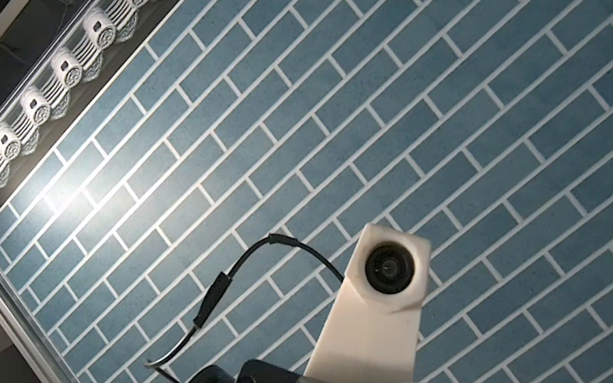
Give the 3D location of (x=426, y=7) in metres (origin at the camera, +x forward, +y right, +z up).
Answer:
(0.627, 0.154, 0.217)

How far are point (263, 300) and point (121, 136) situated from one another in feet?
1.042

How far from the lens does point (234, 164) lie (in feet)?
2.193

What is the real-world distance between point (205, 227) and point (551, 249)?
47.0 centimetres

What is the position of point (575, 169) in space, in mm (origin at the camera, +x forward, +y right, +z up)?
(596, 335, 23)

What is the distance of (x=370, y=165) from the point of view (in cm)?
63.7

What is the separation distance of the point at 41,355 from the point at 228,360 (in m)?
0.313

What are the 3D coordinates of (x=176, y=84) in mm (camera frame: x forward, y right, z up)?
(684, -192, 142)

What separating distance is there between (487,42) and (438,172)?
0.533 feet

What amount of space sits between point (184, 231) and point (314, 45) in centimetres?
31.0

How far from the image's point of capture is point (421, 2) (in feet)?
2.061

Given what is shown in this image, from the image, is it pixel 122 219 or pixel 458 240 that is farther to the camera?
pixel 122 219

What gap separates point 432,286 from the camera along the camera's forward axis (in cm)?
62.3

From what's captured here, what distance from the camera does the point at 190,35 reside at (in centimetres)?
68.0

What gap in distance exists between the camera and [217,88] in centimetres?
67.3

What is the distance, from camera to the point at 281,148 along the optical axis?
657 mm

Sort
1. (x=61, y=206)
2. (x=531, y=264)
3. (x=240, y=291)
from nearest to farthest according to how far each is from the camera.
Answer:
(x=531, y=264), (x=240, y=291), (x=61, y=206)

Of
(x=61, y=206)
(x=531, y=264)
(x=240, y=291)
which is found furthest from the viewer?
(x=61, y=206)

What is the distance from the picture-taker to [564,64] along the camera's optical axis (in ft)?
1.968

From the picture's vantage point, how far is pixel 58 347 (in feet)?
2.373

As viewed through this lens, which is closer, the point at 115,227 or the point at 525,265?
the point at 525,265

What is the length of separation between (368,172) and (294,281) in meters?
0.177
